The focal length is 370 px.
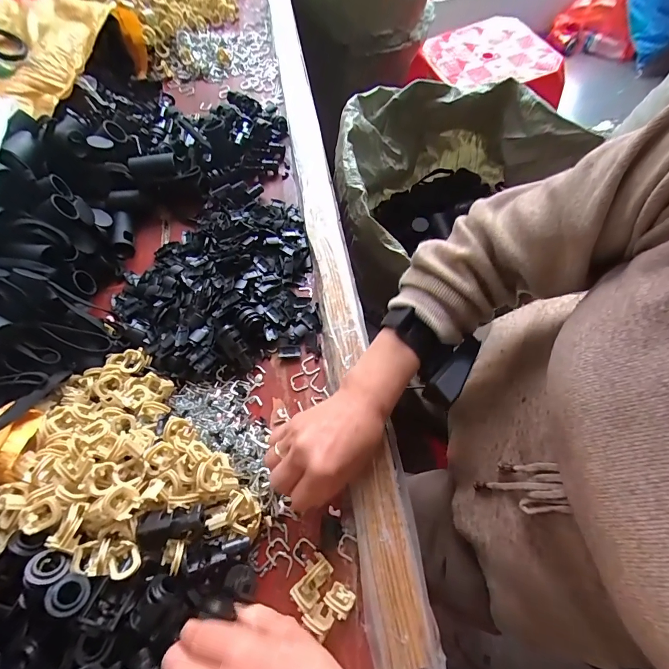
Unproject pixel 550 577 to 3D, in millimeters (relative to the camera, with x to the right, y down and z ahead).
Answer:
(178, 200, 304)

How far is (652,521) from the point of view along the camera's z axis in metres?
0.185

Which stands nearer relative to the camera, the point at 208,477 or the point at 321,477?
the point at 321,477

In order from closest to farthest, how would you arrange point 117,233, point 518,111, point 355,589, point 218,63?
point 355,589
point 117,233
point 518,111
point 218,63

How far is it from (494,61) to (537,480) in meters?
0.967

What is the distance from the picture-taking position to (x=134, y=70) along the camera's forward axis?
68.6cm

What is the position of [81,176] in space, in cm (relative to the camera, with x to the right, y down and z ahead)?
(-32.2, -20.0, 46.9)

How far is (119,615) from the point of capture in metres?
0.280

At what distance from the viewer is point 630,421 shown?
0.196 meters

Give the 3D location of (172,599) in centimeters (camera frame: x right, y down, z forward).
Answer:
(-12.4, 20.2, 28.1)

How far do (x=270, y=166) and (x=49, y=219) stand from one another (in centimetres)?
28.5

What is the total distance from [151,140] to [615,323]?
624 mm

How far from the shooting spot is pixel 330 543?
1.074 ft

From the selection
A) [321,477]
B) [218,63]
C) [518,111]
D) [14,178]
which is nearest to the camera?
[321,477]

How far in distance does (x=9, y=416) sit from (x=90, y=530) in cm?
13.6

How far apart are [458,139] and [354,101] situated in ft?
0.925

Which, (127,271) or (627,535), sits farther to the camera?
(127,271)

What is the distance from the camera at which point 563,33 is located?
4.342 ft

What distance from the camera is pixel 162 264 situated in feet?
1.578

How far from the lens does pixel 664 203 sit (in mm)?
196

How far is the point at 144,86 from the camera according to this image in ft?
2.170

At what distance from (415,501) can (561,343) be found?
0.285 metres

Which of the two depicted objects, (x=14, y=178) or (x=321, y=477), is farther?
(x=14, y=178)
